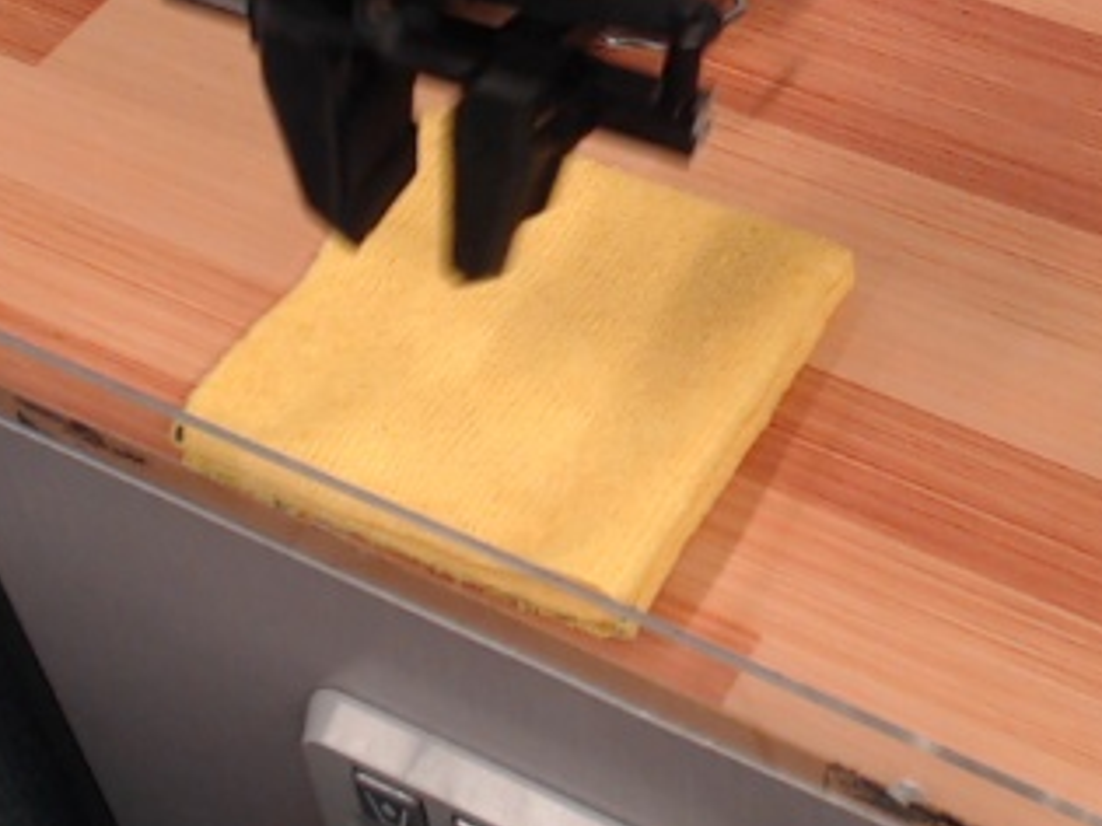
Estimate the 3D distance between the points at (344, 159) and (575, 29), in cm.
5.6
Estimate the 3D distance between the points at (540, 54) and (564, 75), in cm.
0.6
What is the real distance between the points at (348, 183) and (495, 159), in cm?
3.9
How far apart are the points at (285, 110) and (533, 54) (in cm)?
5.1
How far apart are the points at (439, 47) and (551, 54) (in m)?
0.023
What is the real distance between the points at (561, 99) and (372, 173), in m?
0.056
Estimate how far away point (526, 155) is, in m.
0.365
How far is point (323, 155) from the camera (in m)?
0.384
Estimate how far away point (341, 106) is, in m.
0.378
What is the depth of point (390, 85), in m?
0.398
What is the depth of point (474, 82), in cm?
35.8
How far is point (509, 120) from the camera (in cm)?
36.1
